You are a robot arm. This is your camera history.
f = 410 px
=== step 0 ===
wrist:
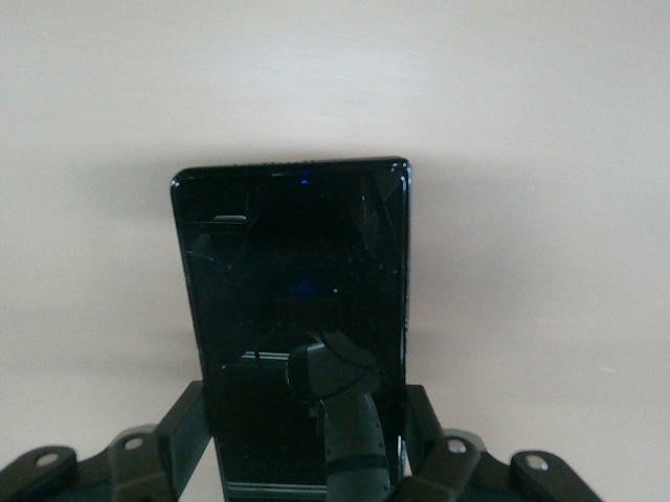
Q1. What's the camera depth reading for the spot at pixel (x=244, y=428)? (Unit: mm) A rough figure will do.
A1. 147

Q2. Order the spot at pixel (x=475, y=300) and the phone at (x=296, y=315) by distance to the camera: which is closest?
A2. phone at (x=296, y=315)

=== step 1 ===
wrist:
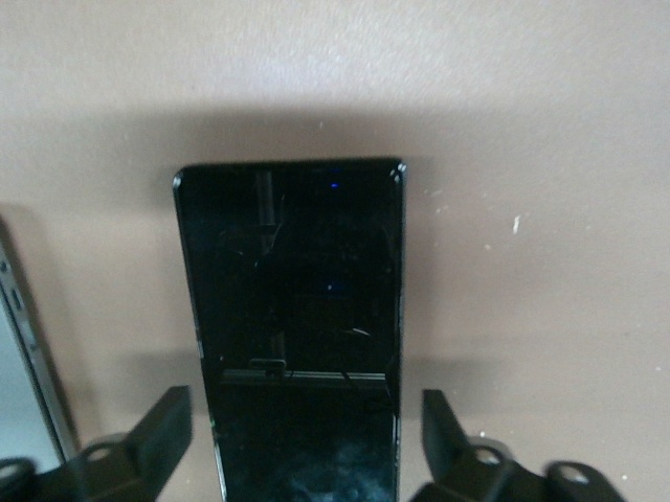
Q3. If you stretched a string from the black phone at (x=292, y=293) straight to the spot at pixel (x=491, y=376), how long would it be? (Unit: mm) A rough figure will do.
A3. 85

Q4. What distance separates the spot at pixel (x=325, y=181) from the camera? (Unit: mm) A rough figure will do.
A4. 118

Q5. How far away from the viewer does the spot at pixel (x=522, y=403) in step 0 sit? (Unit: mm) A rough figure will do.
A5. 209

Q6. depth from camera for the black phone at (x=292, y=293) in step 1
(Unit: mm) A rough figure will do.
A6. 129

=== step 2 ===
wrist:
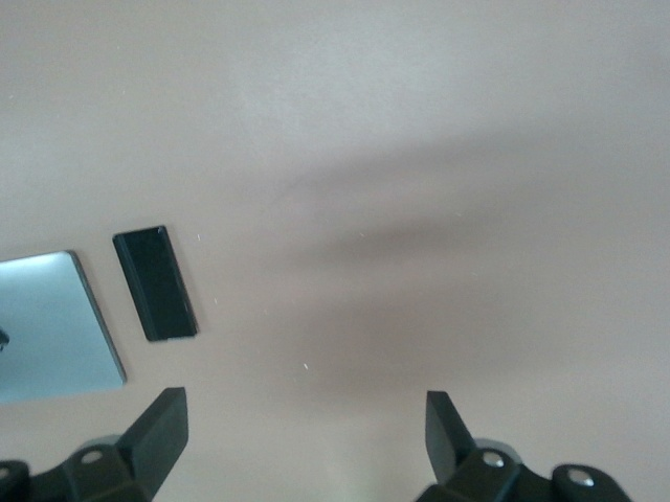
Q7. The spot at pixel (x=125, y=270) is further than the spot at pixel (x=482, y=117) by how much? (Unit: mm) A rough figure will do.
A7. 83

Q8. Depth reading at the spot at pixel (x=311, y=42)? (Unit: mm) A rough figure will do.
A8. 438

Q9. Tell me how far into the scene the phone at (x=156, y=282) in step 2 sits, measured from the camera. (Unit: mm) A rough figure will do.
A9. 536

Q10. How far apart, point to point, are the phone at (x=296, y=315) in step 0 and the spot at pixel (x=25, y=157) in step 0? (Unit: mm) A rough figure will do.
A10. 146

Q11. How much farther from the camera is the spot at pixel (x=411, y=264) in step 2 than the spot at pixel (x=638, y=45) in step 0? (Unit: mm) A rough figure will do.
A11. 343

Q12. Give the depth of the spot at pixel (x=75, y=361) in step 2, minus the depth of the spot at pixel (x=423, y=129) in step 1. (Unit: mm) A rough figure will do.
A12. 453

